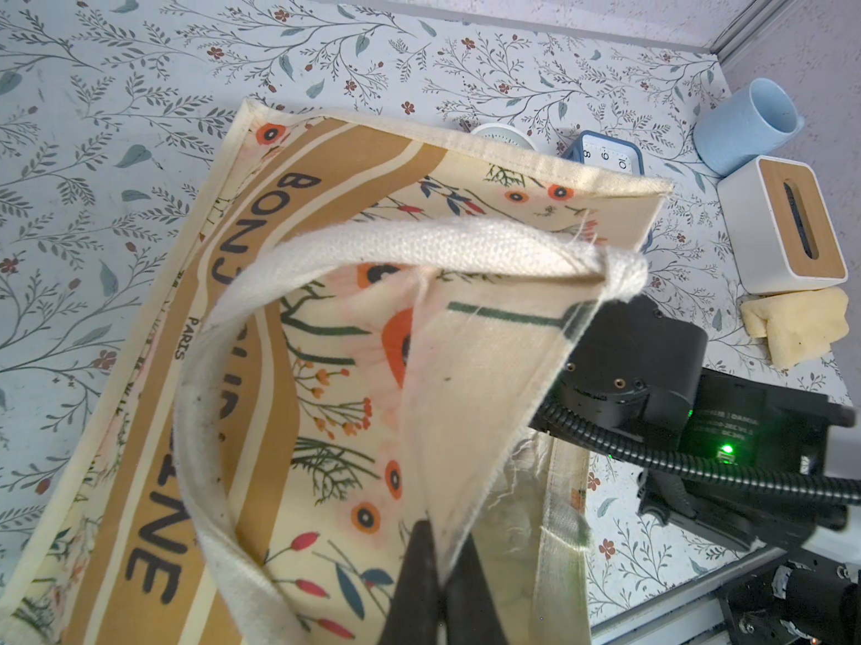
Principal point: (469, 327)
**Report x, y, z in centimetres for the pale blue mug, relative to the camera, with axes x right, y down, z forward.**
(41.9, -26.2, 52.9)

